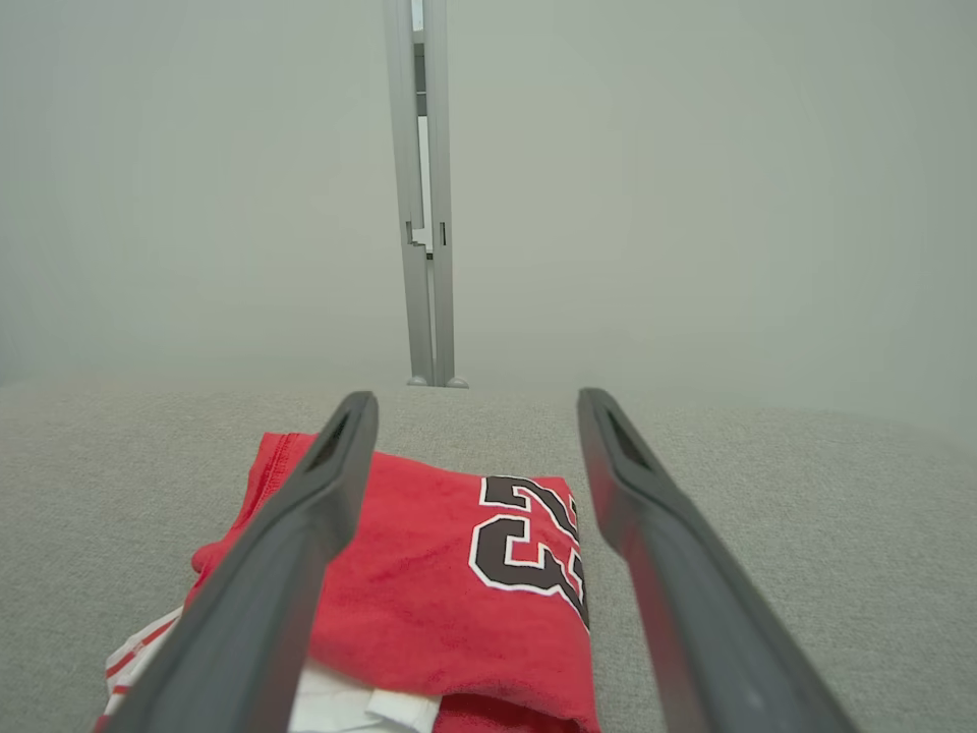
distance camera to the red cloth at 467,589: 23.6 cm
